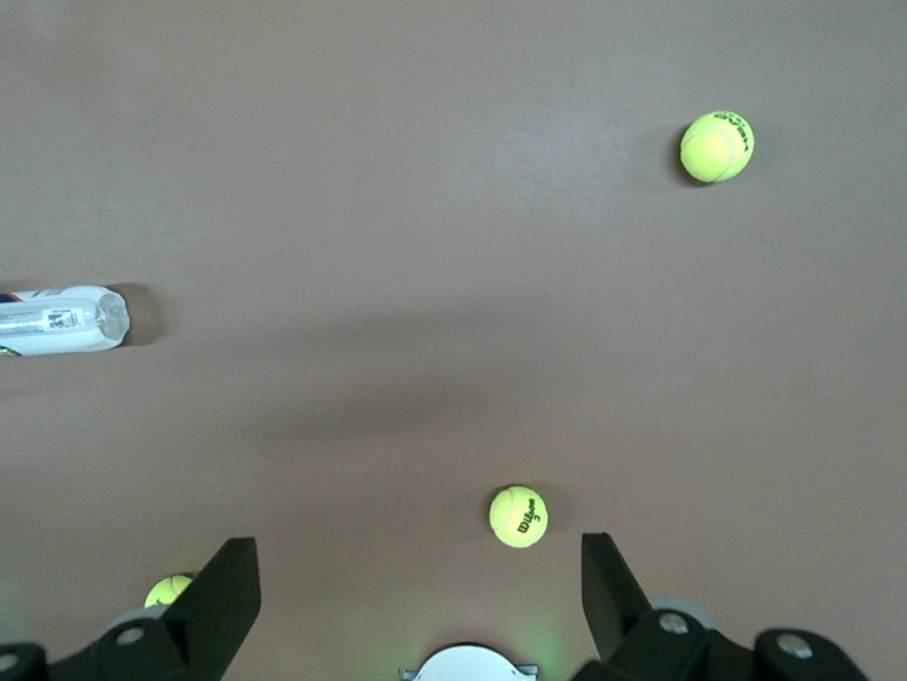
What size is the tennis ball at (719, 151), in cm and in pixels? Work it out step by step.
Actual size ≈ 6.5 cm
Edges: (702, 116), (732, 176)
Size in the image = √((732 − 702)² + (176 − 116)²) = 67 px
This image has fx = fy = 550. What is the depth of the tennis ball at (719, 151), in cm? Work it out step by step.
Distance = focal length × actual size / size in the image = 550 × 6.5 / 67 = 53.4 cm
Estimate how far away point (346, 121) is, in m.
0.594
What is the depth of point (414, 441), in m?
0.671
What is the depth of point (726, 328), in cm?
61.5
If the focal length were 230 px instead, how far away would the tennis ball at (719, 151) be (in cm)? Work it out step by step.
Distance = focal length × actual size / size in the image = 230 × 6.5 / 67 = 22.3 cm
